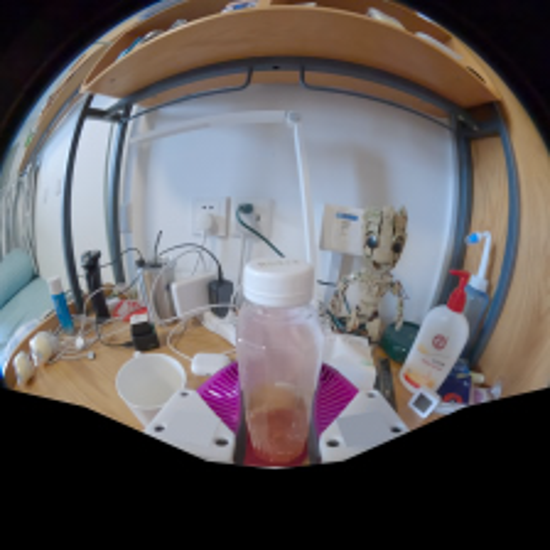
From where this photo was taken, how far away is the spot at pixel column 430, row 205?
1) 67.2 cm
2) 18.5 cm
3) 35.2 cm
4) 9.7 cm
Answer:
3
From where this photo was taken, how far away is the spot at pixel column 224, row 128?
1) 36.5 cm
2) 74.4 cm
Answer:
1
From where this photo was taken, how far away is the spot at pixel column 386, row 384?
1) 26.4 cm
2) 37.4 cm
Answer:
1
From where this photo was taken, how far away is the spot at pixel column 352, row 224?
1) 21.6 cm
2) 57.5 cm
3) 35.2 cm
Answer:
3
